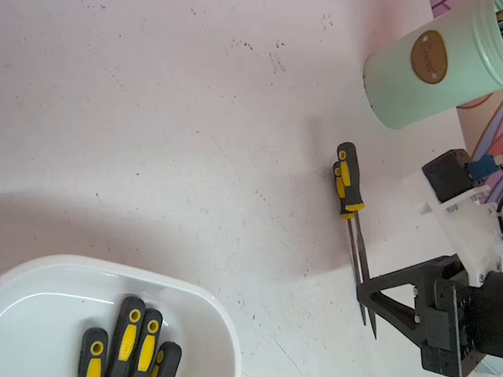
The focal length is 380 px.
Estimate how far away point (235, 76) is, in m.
0.381
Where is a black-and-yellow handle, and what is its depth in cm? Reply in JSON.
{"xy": [93, 343], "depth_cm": 24.7}
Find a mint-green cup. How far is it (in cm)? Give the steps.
Position in the image: (450, 63)
Endpoints: (432, 21), (463, 103)
Size in the image = sqrt((463 - 432)^2 + (103 - 21)^2) = 88 px
Real size: about 9.6 cm
Depth = focal length * real size / size in the image = 380 * 9.6 / 88 = 41.5 cm
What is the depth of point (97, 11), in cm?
31.0
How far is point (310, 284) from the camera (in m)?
0.385
